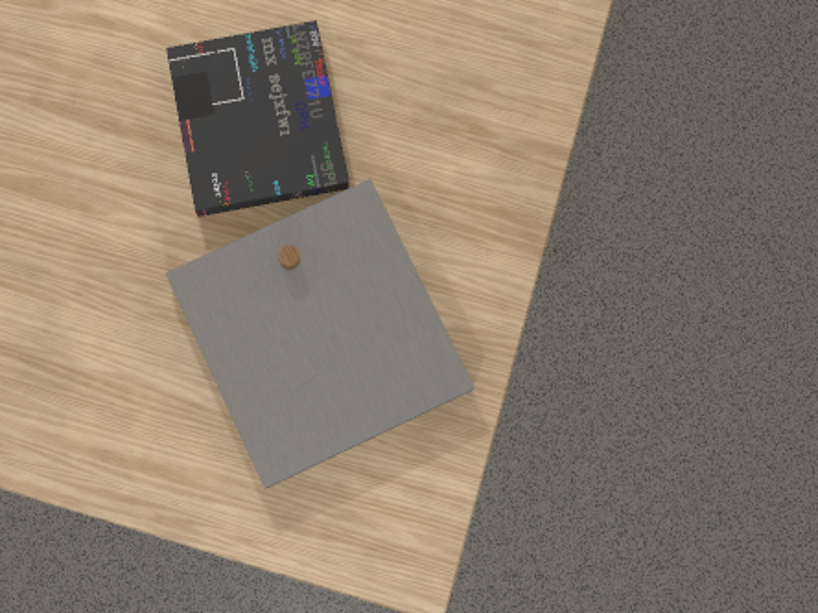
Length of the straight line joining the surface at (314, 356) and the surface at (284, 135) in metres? 0.210
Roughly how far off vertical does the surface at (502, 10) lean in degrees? 90
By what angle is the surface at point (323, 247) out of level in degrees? 0
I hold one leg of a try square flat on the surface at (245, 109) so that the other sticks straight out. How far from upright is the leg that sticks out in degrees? 0
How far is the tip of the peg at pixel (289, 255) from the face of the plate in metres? 0.019
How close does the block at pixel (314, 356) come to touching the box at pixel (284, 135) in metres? 0.005
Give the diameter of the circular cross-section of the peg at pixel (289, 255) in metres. 0.019
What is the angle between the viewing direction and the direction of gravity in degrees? 11
